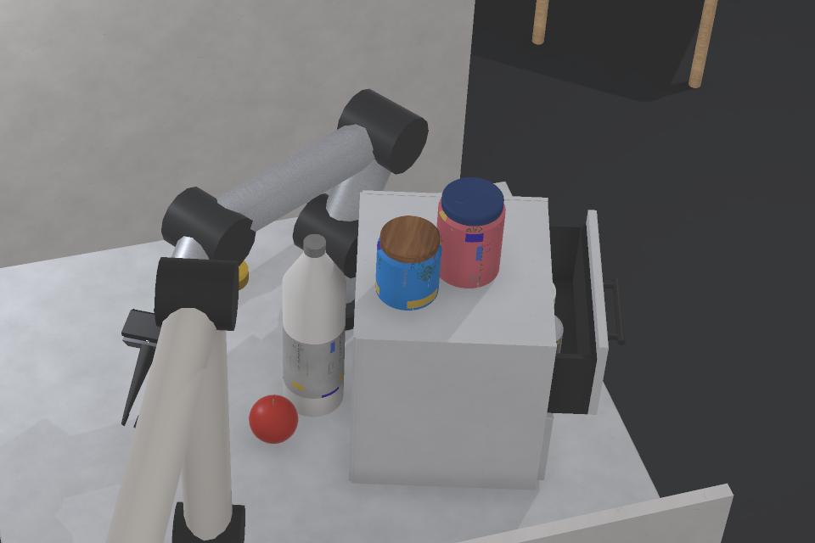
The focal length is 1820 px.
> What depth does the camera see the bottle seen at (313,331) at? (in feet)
8.2
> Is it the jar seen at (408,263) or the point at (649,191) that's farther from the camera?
point at (649,191)
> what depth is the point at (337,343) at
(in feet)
8.3
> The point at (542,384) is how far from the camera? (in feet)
7.9
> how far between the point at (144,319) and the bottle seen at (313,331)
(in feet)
0.8
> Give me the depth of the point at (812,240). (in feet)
12.5
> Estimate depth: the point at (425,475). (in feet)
8.3
